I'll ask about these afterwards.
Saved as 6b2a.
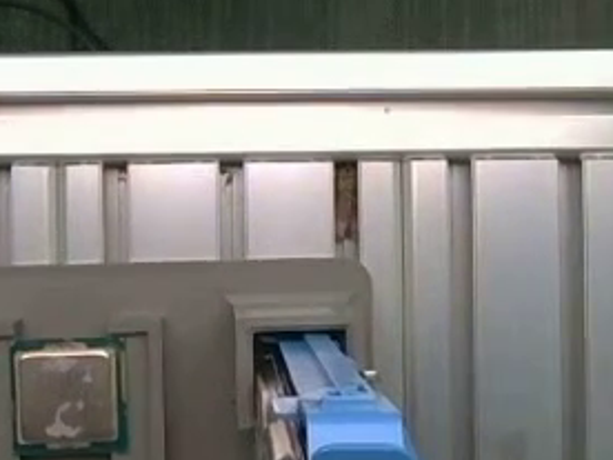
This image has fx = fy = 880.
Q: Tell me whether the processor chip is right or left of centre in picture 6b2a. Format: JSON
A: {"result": "left"}
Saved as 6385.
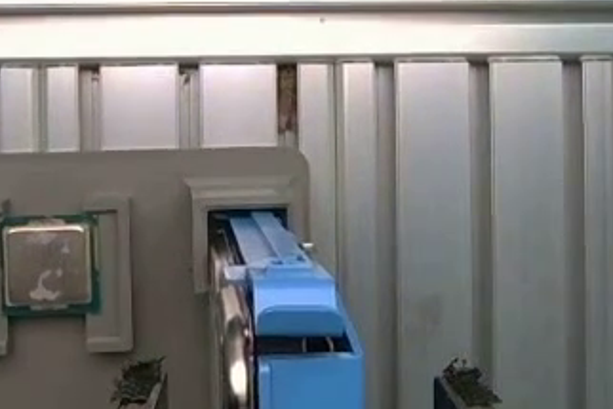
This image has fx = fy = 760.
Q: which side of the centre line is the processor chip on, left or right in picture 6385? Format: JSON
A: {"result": "left"}
